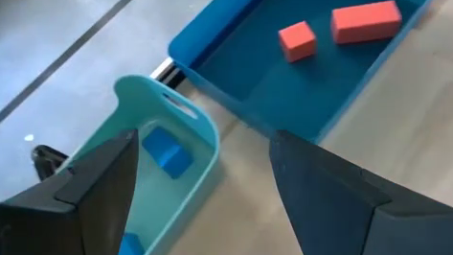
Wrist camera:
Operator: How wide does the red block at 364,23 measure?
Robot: 3.9 cm or so.
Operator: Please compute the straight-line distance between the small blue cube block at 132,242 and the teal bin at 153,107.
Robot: My estimate is 14.3 cm.
